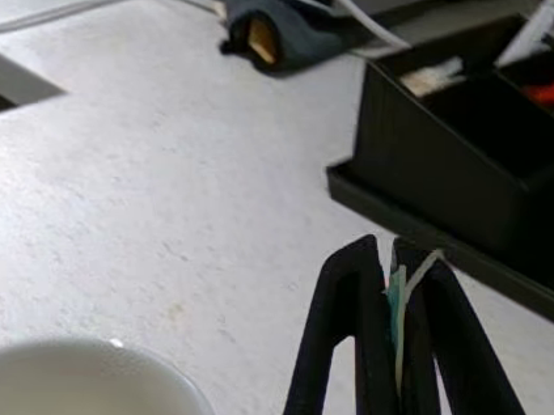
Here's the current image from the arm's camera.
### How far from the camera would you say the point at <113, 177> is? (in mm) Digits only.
534

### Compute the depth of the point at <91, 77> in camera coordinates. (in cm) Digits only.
65.6

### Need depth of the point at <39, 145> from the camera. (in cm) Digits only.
56.1

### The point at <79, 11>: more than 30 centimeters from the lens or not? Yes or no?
Yes

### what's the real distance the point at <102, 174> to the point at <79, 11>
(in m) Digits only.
0.286

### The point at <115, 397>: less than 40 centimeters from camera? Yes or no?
Yes

